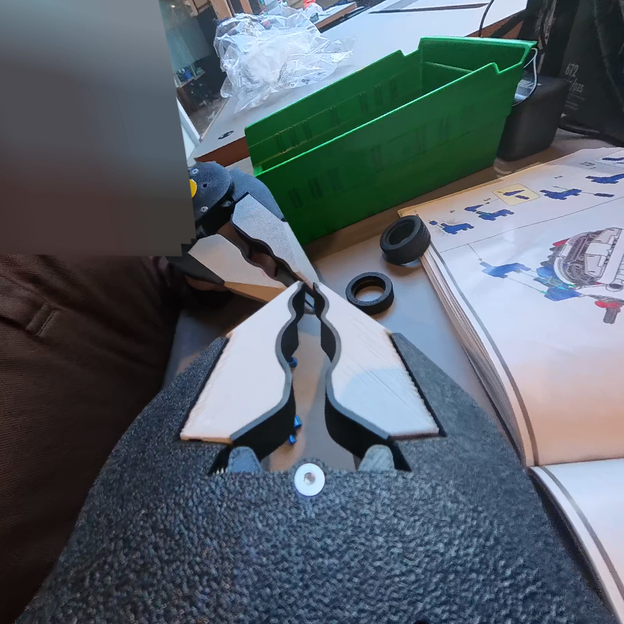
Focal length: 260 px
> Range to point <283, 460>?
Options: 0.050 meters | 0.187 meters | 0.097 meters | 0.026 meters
0.187 meters
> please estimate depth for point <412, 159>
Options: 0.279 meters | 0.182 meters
0.279 meters
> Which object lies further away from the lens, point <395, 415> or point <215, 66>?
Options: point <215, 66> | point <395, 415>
point <215, 66>
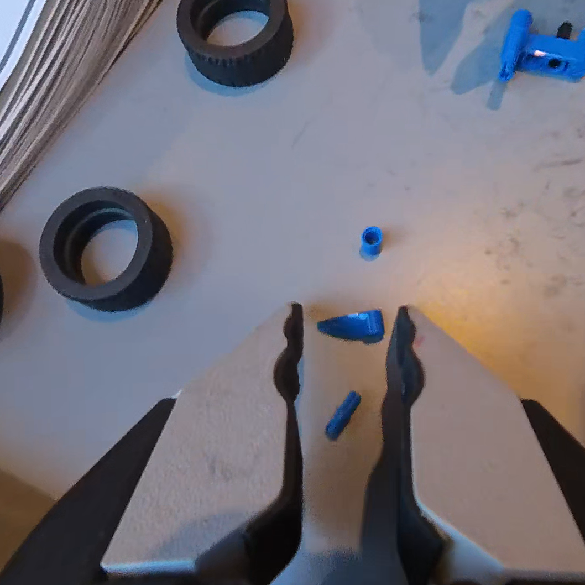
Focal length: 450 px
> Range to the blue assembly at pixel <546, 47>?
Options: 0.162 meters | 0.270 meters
0.162 meters
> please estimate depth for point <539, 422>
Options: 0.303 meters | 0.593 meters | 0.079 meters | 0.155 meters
0.079 meters
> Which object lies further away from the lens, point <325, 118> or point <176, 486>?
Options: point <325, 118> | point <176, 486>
point <325, 118>
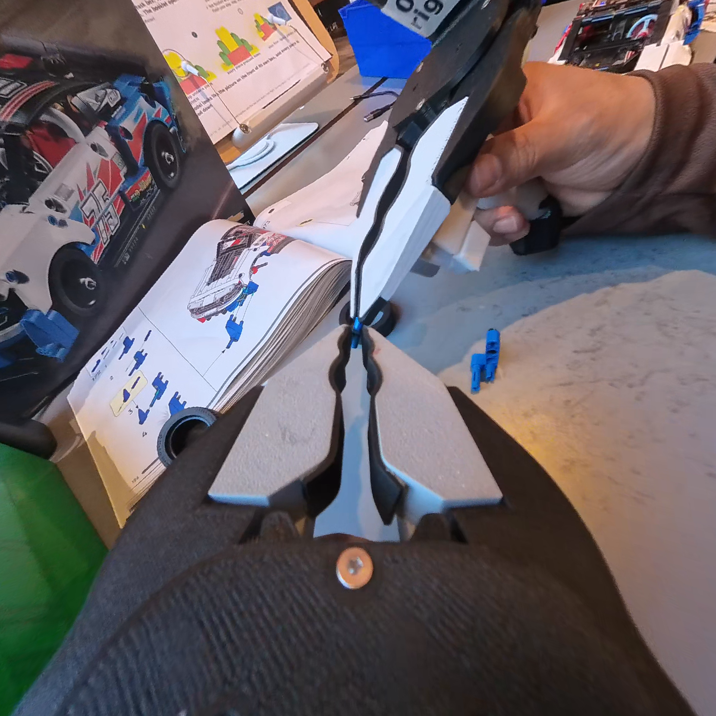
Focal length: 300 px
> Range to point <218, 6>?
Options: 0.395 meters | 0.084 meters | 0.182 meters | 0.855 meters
0.395 meters
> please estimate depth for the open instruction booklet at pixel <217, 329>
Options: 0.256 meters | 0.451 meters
0.256 meters
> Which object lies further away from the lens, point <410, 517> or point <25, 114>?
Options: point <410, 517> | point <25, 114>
point <25, 114>
